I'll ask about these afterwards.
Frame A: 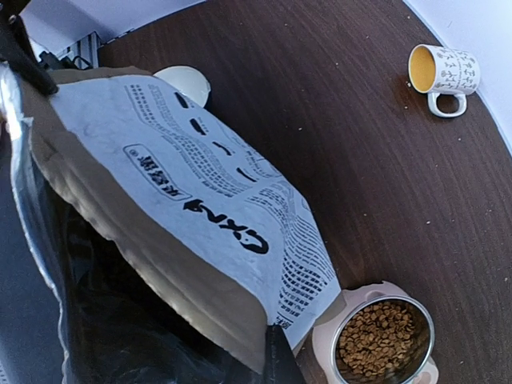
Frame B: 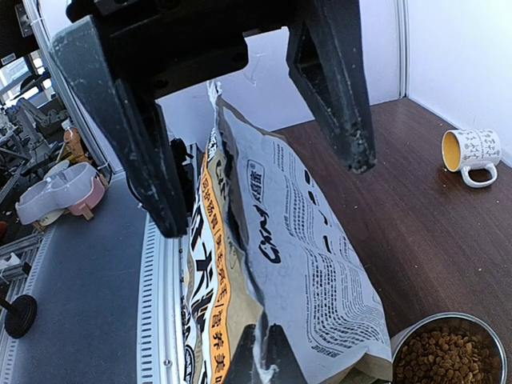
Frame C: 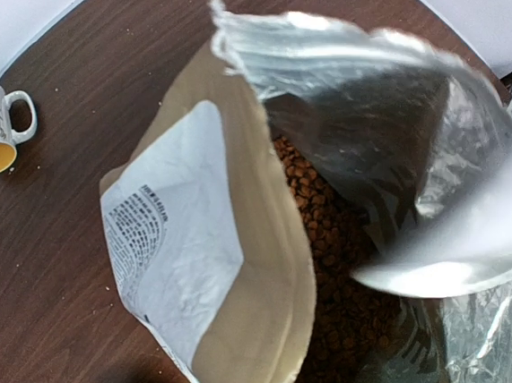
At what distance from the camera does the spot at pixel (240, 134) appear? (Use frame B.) 0.212 m
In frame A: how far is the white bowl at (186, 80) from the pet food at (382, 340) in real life 0.443 m
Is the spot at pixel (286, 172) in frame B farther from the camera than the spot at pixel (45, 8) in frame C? No
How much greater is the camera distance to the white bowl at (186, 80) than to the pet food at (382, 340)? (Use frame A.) 0.097 m
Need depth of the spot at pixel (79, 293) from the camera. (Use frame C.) 0.330 m
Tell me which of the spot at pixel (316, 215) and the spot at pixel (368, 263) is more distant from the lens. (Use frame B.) The spot at pixel (368, 263)
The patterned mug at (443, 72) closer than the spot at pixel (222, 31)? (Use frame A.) Yes
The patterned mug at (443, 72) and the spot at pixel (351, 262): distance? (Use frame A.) 0.341 m
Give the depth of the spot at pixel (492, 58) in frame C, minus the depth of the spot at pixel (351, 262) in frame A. 0.111 m
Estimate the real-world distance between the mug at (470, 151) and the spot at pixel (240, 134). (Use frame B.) 0.481 m
